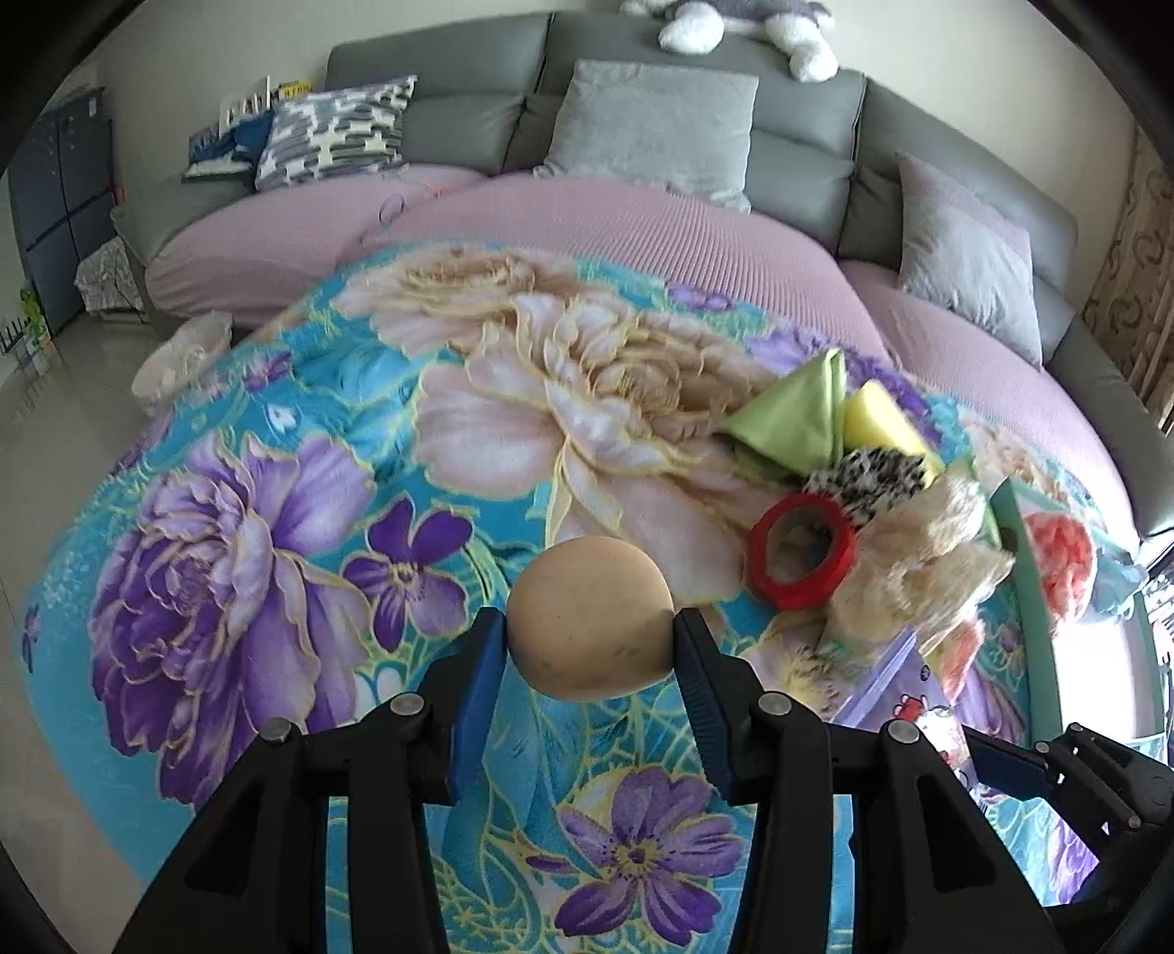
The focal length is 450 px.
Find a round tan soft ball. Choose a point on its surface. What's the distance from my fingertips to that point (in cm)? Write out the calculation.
Where the fingertips would meet: pixel (584, 623), depth ≈ 13.1 cm
Round tan soft ball: pixel (588, 610), depth ≈ 11.7 cm
Ahead = object depth - fingertip depth = 11.7 - 13.1 = -1.4 cm
Right of the fingertips ≈ 0.1 cm
Down from the fingertips ≈ -0.7 cm
Distance = √(ahead² + right² + down²) = √((-1.4)² + 0.1² + (-0.7)²) = 1.6 cm
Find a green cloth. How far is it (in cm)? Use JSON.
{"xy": [792, 425], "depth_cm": 23.6}
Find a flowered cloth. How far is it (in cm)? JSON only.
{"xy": [360, 481], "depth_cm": 21.6}
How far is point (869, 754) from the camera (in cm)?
6.3
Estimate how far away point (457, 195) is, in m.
0.58
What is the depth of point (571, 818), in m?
0.14
